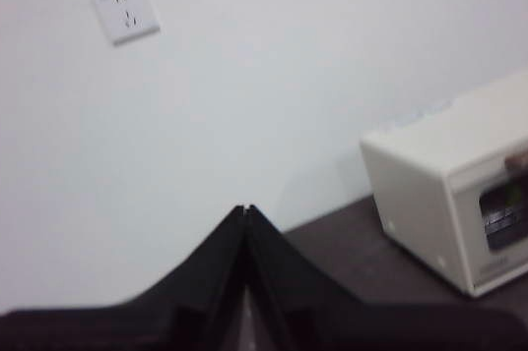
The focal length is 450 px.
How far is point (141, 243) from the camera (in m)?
0.86
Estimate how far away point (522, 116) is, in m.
0.58
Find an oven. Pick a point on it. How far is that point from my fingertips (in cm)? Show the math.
Where the fingertips would meet: pixel (248, 237), depth ≈ 12.3 cm
Oven: pixel (459, 199), depth ≈ 52.0 cm
Forward = object depth - fingertip depth = 52.0 - 12.3 = 39.7 cm
Right of the fingertips ≈ 24.7 cm
Down from the fingertips ≈ 5.0 cm
Straight-line distance = sqrt(forward^2 + right^2 + down^2) = sqrt(39.7^2 + 24.7^2 + 5.0^2) = 47.0 cm
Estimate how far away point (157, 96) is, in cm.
81.2
